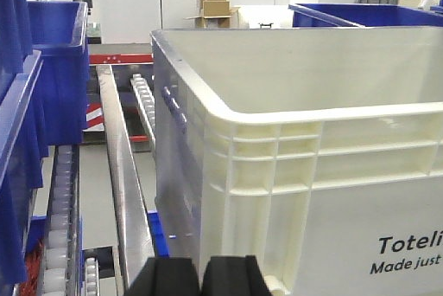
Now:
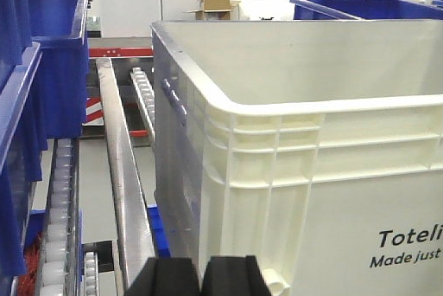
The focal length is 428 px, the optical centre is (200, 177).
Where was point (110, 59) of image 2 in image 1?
[111, 66]
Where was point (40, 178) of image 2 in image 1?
[41, 185]
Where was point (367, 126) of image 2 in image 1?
[366, 134]
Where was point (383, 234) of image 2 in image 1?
[383, 240]
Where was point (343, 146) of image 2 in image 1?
[342, 154]
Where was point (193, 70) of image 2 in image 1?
[192, 79]
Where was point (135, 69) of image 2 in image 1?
[135, 76]
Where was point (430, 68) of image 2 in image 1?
[429, 75]
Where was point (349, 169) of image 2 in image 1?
[348, 176]
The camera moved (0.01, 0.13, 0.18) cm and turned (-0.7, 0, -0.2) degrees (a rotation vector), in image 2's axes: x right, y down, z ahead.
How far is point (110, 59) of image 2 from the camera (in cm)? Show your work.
Same point in image 1: (111, 66)
Lens distortion: small
Without the rotation = (111, 66) rotated by (0.7, 0, 0.2) degrees = (111, 60)
Disparity in x = 111 − 110 = 1 px, too small to triangulate
Depth by eye ≈ 110.6 cm
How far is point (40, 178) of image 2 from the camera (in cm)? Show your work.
Same point in image 1: (41, 185)
Lens distortion: small
Without the rotation = (41, 185) rotated by (0.7, 0, 0.2) degrees = (41, 179)
Disparity in x = 41 − 40 = 1 px, too small to triangulate
Depth by eye ≈ 58.6 cm
